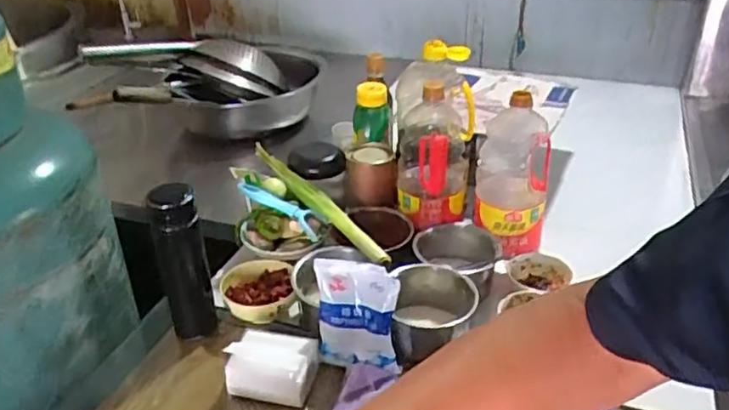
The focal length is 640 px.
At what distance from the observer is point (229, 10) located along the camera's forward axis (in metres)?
1.697

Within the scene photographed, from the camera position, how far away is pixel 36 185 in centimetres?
82.1

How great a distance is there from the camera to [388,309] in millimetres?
813

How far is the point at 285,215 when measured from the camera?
98.8 cm

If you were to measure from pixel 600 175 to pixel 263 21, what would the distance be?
97.4cm

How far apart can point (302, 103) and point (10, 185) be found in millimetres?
679

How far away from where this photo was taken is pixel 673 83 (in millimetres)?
1628

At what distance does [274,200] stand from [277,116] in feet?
1.397

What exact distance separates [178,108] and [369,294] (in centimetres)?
65.5

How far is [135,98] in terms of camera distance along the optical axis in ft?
3.992

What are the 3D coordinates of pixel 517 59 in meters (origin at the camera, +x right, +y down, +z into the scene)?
(0.398, -0.380, 1.672)

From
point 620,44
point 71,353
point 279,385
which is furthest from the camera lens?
point 620,44

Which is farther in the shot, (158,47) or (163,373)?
(158,47)

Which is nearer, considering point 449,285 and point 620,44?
point 449,285

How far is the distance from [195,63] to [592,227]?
1.076 meters

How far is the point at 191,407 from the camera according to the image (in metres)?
0.814

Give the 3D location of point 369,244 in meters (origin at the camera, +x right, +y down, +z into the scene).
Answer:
(0.007, 0.059, 0.951)

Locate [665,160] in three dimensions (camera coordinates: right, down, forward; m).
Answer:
(0.801, -0.119, 1.700)

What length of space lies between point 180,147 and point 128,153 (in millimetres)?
102

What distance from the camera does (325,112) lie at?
1437 mm

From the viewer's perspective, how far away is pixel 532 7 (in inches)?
64.25

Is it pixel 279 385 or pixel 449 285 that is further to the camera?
pixel 449 285

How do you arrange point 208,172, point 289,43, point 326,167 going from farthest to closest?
point 289,43 > point 208,172 > point 326,167
